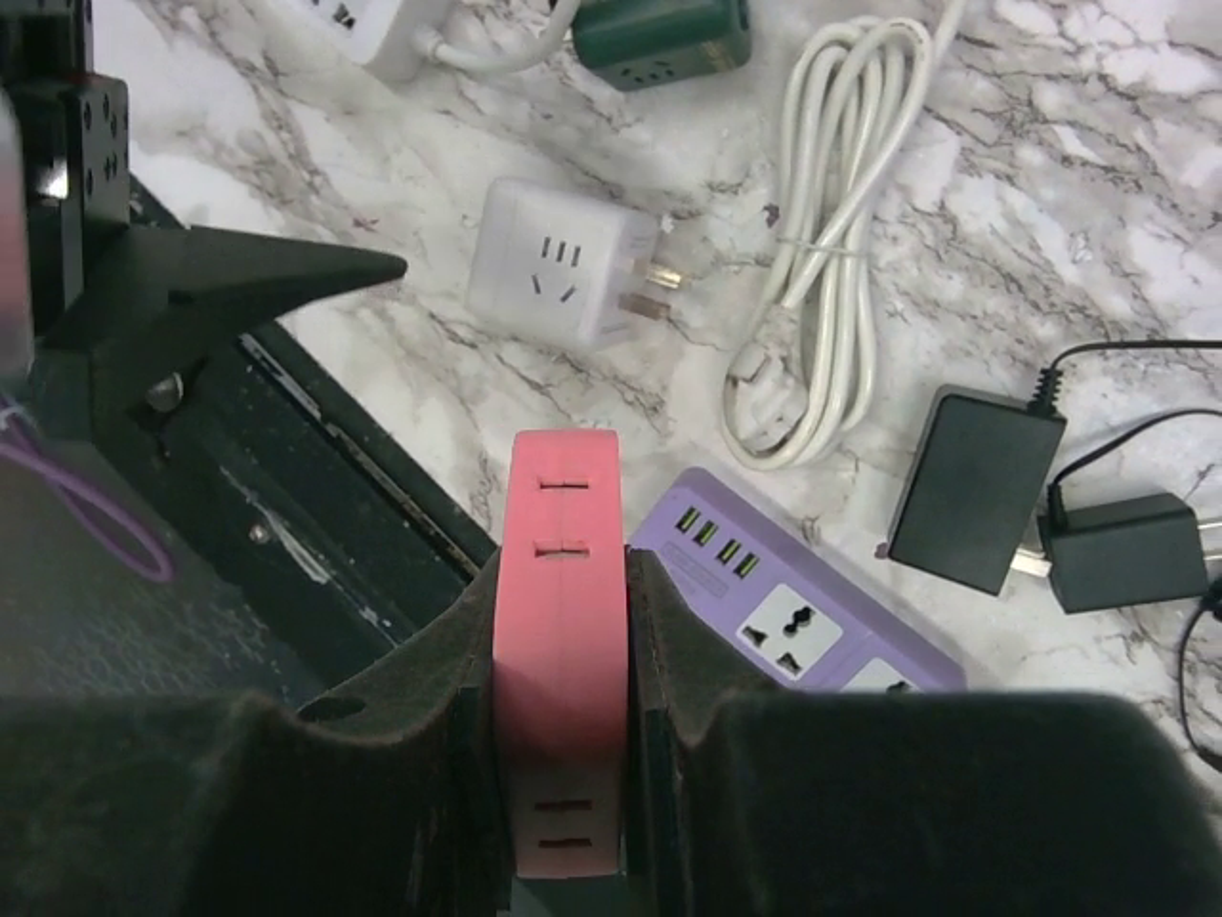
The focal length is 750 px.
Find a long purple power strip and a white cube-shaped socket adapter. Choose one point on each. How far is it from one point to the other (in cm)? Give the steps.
Long purple power strip: at (745, 574), depth ~ 32.0 cm
White cube-shaped socket adapter: at (562, 256), depth ~ 28.3 cm
Offset across the image ~ 14.6 cm
Depth offset = 32.0 - 28.3 = 3.7 cm
Straight-line distance = sqrt(offset across the image**2 + depth offset**2) = sqrt(14.6**2 + 3.7**2) = 15.1 cm
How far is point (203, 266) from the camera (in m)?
0.195
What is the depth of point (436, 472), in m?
0.391
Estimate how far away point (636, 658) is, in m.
0.091
